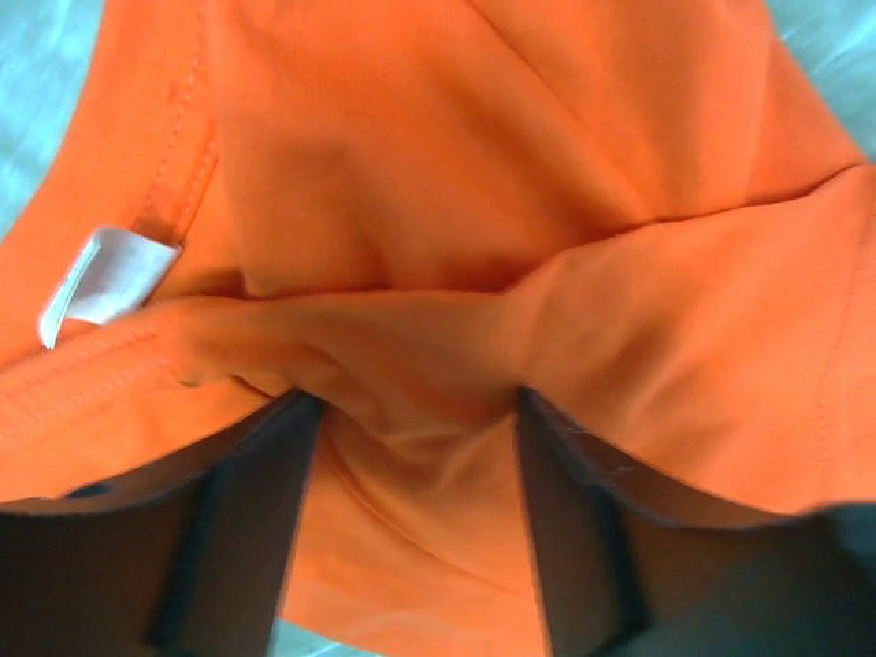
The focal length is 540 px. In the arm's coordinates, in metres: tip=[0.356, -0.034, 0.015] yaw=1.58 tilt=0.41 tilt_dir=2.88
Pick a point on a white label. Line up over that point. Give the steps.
White label: pixel (119, 266)
Spot straight below the gripper: (414, 395)
Gap right in the picture ≈ -0.069 m
Gap up in the picture ≈ 0.041 m
Picture right, in the arm's axes = (cos(yaw), sin(yaw)) = (cos(1.58), sin(1.58)) = (-0.009, 1.000)
Picture up, in the arm's axes = (-sin(yaw), cos(yaw)) = (-1.000, -0.009)
Move = gap right × picture right + gap up × picture up = -0.069 × (-0.009, 1.000) + 0.041 × (-1.000, -0.009) = (-0.040, -0.069) m
New position = tip + move = (0.356, -0.034) + (-0.040, -0.069) = (0.316, -0.103) m
Length of the move = √((-0.040)² + (-0.069)²) = 0.080 m
Already lined up (within 0.02 m)? 0.080 ≥ 0.02, so no
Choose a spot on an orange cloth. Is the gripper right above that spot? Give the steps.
Orange cloth: pixel (435, 205)
Spot straight below the gripper: (414, 395)
Gap right in the picture ≈ 0.005 m
Gap up in the picture ≈ 0.053 m
Picture right, in the arm's axes = (cos(yaw), sin(yaw)) = (cos(1.58), sin(1.58)) = (-0.009, 1.000)
Picture up, in the arm's axes = (-sin(yaw), cos(yaw)) = (-1.000, -0.009)
Move = gap right × picture right + gap up × picture up = 0.005 × (-0.009, 1.000) + 0.053 × (-1.000, -0.009) = (-0.053, 0.005) m
New position = tip + move = (0.356, -0.034) + (-0.053, 0.005) = (0.303, -0.029) m
Length of the move = √((-0.053)² + 0.005²) = 0.053 m
Lined up (within 0.02 m)? 0.053 ≥ 0.02, so no
